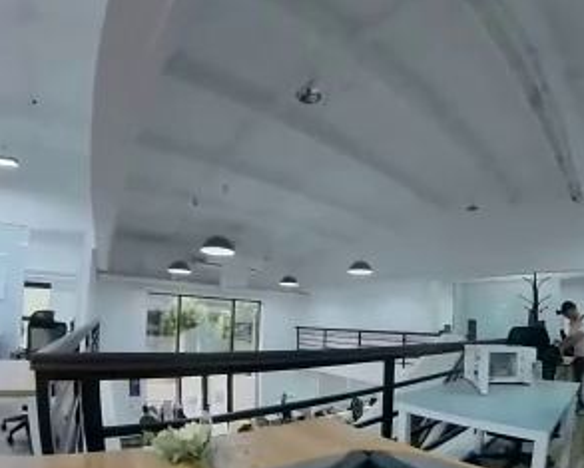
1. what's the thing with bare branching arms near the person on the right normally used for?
it's normally used for hanging up coats, hats and bags.
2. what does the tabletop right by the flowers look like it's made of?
light brown wood
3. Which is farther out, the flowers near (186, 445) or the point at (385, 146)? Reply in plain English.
That's the point at (385, 146).
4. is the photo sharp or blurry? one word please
blurry
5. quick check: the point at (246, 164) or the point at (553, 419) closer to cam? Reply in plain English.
Looks like the point at (553, 419).
